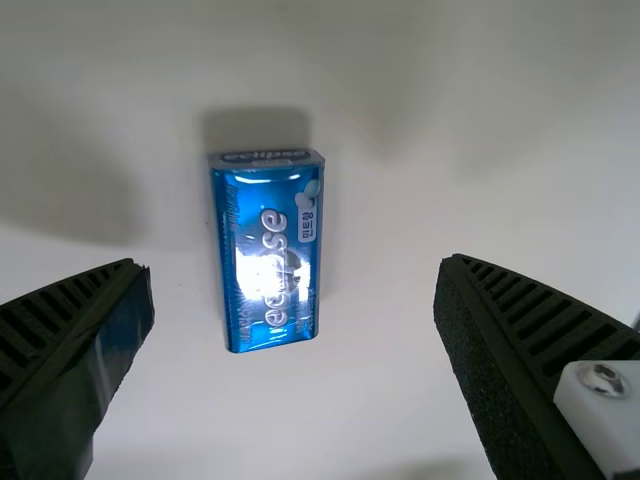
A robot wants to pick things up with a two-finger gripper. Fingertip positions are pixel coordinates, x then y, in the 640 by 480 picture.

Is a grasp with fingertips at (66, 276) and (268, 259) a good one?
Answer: No

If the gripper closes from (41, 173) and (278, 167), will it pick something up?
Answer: No

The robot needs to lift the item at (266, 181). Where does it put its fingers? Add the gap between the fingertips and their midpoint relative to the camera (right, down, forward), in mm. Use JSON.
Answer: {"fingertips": [[184, 257], [334, 237]], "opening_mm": 59, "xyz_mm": [-22, 5, 153]}

